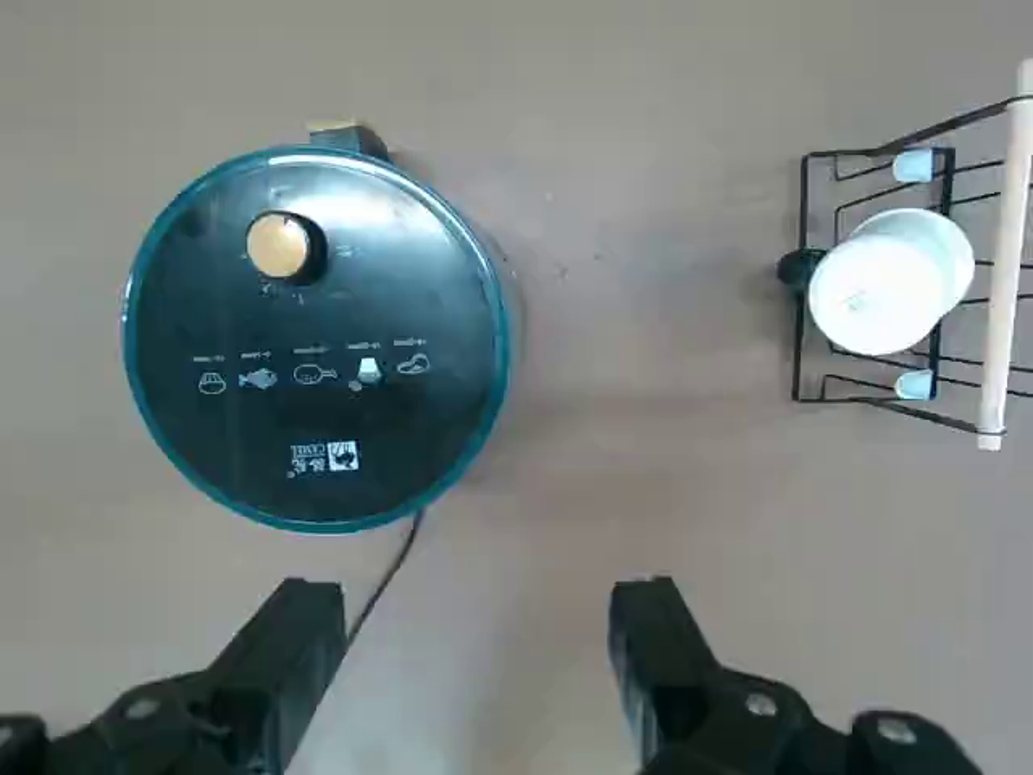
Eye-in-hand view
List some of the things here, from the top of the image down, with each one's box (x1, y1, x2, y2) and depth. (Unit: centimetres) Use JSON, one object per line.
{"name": "black wire rack", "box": [778, 98, 1014, 433], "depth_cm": 51.1}
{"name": "white cup", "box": [809, 208, 975, 355], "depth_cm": 42.8}

